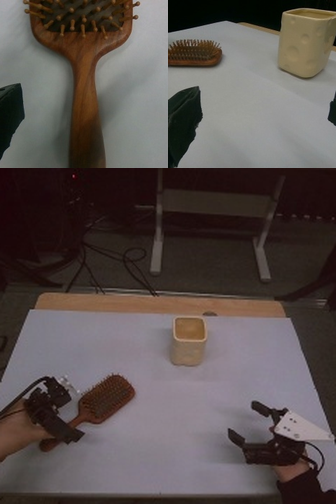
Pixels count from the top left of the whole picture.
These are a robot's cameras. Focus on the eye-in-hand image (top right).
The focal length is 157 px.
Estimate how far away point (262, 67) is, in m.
0.342
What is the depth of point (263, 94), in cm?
26.5
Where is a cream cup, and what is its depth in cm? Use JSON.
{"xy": [307, 41], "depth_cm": 25.7}
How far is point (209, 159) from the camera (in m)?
0.172
